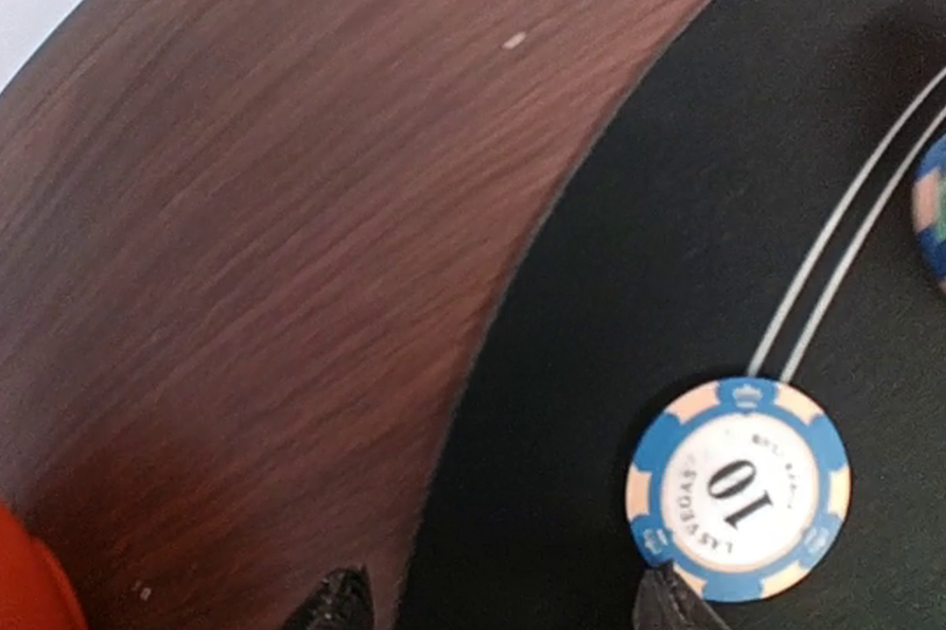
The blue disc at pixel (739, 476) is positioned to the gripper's right.
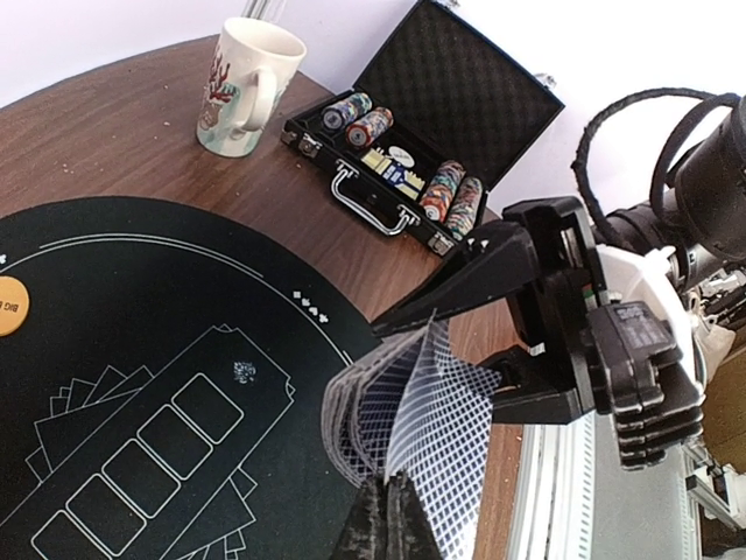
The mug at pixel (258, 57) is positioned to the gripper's left.
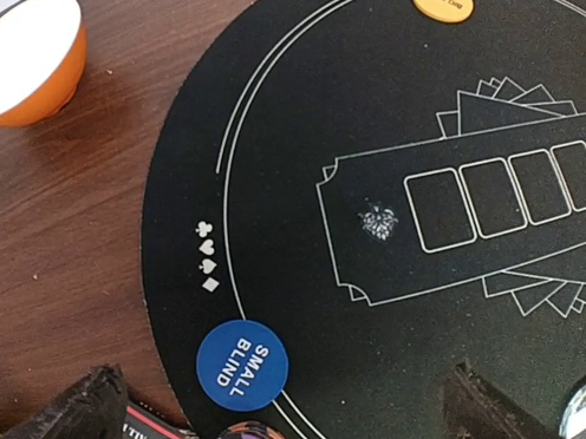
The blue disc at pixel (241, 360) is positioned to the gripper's left.
